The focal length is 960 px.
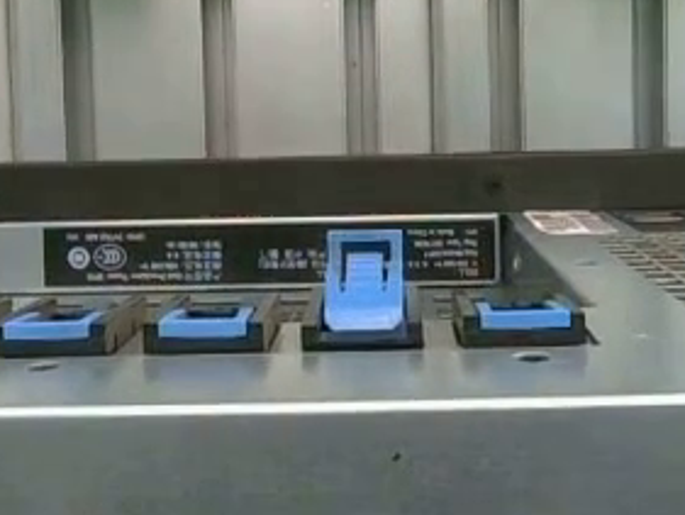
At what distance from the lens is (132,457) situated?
0.343 feet

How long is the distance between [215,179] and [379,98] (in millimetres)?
50

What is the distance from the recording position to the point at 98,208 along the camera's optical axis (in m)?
0.257

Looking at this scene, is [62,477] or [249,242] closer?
[62,477]

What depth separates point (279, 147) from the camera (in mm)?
267

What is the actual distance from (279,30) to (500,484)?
7.26 inches

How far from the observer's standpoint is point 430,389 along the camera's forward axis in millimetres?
107

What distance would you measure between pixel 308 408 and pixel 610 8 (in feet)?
0.628

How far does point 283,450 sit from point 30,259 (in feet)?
0.570

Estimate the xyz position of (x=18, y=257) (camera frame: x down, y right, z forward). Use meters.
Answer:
(-0.001, -0.086, 0.259)

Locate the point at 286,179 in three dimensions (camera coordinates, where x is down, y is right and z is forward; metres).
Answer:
(-0.021, -0.015, 0.254)

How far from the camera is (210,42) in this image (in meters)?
0.264

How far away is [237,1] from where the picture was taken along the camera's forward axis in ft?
0.858

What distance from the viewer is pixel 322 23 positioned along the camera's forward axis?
0.261 meters

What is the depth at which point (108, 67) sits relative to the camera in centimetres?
26.5

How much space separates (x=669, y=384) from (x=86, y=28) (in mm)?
207

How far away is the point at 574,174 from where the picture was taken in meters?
0.250

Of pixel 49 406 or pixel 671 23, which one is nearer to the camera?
pixel 49 406

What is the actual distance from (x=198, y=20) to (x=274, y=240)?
65 mm

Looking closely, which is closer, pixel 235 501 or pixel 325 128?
pixel 235 501

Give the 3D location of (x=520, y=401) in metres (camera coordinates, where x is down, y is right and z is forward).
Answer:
(0.015, 0.019, 0.102)
